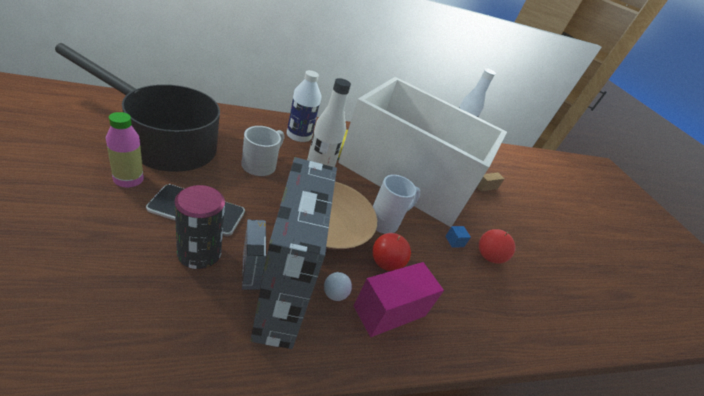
The cube @ x=457, y=236 or the box @ x=254, y=254: which one is nearer the camera?
(1) the cube (2) the box
Answer: 2
I need the actual distance from the point at x=361, y=187 to the can @ x=199, y=225, not the on-screen one.
(1) 0.409 m (2) 0.661 m
Answer: 1
Quick one: depth of the can @ x=199, y=225?
(1) 0.522 m (2) 0.351 m
Answer: 1
Which one is closer up, the point at x=59, y=66 or the point at x=361, y=187?
(1) the point at x=361, y=187 (2) the point at x=59, y=66
Answer: 1
How far would I have to move to get from the point at x=623, y=309 to the cube @ x=457, y=236 in a straight line?
(1) 0.382 m (2) 0.220 m
Answer: 1
distance from camera to the point at x=414, y=174?
(1) 0.426 m (2) 0.815 m
Answer: 2
More than 0.43 m between the camera and the point at x=623, y=309?
(1) Yes (2) No
Answer: 1
